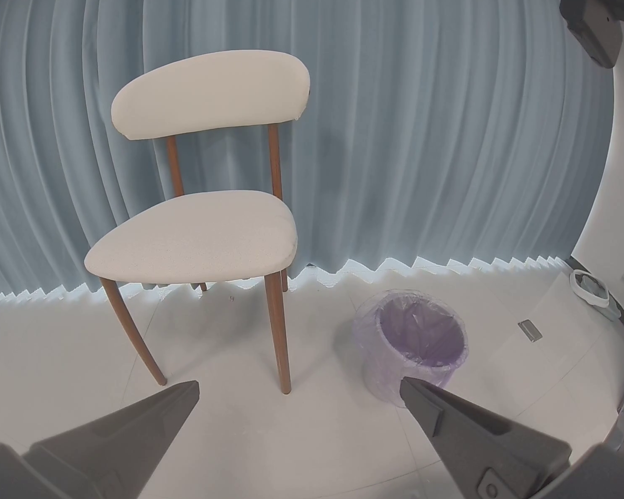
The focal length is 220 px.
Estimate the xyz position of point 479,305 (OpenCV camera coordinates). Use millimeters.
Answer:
(789, 238, 854)

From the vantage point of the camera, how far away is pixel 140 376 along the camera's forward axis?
1.784ft

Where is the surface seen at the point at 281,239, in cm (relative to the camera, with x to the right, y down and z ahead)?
(-5.3, -1.8, 37.5)

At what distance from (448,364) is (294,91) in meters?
0.715

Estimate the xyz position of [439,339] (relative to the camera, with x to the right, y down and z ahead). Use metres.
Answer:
(0.359, 0.239, 0.526)

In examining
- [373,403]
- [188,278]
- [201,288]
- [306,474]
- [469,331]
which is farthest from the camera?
[201,288]

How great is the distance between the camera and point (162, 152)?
0.577 meters

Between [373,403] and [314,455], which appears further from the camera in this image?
[373,403]

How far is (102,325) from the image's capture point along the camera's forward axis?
0.707 m

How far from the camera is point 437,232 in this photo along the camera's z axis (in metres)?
0.948

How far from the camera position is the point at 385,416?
48.7 centimetres

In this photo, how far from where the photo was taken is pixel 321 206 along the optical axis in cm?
85.0

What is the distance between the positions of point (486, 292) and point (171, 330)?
147.6 centimetres

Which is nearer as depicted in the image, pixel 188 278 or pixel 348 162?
pixel 188 278

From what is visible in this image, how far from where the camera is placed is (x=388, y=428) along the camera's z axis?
456mm

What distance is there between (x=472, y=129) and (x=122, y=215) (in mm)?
1420

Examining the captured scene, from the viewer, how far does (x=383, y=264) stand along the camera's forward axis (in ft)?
3.504

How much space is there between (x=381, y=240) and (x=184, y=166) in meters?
0.842

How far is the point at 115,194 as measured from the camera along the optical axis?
587 mm

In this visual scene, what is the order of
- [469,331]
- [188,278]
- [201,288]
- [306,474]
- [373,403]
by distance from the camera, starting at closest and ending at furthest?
[188,278], [306,474], [373,403], [469,331], [201,288]

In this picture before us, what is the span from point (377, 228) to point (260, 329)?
655 millimetres

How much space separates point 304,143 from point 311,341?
67.6cm
